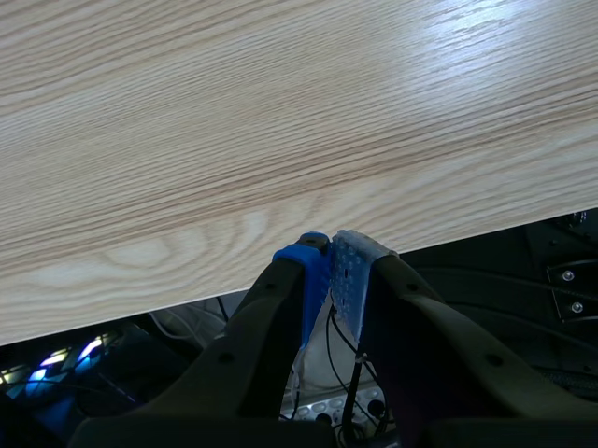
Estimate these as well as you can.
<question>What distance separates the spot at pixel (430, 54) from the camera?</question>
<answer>15.9 centimetres.</answer>
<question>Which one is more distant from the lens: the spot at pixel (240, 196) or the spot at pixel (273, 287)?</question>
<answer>The spot at pixel (240, 196).</answer>
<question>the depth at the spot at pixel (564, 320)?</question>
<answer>34.6 centimetres.</answer>
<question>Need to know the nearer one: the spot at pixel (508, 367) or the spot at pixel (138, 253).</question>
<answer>The spot at pixel (508, 367).</answer>
